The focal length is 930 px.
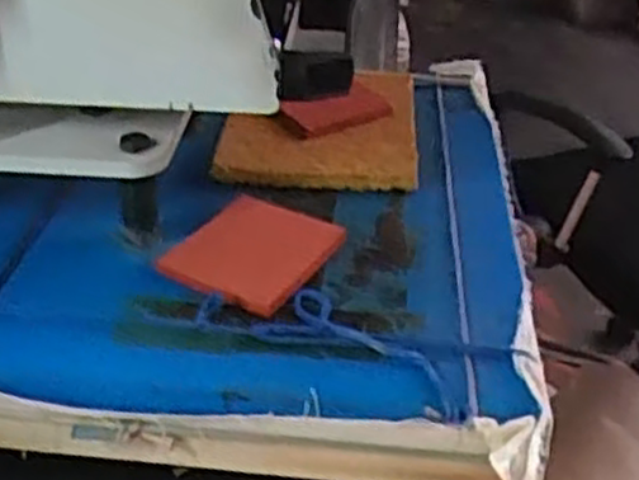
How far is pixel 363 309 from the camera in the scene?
51.8 cm

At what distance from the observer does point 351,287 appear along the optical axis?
536mm

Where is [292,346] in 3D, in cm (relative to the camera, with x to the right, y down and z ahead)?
(-1.5, 5.4, 48.6)

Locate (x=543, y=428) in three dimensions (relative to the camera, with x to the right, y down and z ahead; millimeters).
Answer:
(101, 85, 443)

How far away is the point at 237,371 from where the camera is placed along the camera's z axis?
47.3cm

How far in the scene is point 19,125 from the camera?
0.529m

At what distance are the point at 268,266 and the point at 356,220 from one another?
0.088 metres

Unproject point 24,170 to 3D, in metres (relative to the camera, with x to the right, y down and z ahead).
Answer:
(-0.170, -0.039, 0.527)

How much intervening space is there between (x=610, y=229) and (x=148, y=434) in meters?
1.280

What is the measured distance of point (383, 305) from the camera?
1.716 ft

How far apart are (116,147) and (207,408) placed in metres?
0.160

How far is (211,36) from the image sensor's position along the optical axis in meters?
0.488

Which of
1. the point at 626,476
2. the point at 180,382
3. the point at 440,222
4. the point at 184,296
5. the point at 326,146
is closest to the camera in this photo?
the point at 180,382

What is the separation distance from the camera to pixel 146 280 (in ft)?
1.723

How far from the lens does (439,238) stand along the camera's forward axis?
1.870ft

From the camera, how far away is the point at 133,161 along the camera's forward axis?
525 millimetres

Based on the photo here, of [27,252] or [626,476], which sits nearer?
[27,252]

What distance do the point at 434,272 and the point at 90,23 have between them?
9.33 inches

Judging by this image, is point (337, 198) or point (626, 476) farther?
point (626, 476)

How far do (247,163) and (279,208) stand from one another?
54 millimetres

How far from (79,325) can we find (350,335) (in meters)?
0.144

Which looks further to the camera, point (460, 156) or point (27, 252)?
point (460, 156)

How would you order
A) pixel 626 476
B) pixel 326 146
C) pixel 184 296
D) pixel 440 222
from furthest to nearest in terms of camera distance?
1. pixel 626 476
2. pixel 326 146
3. pixel 440 222
4. pixel 184 296
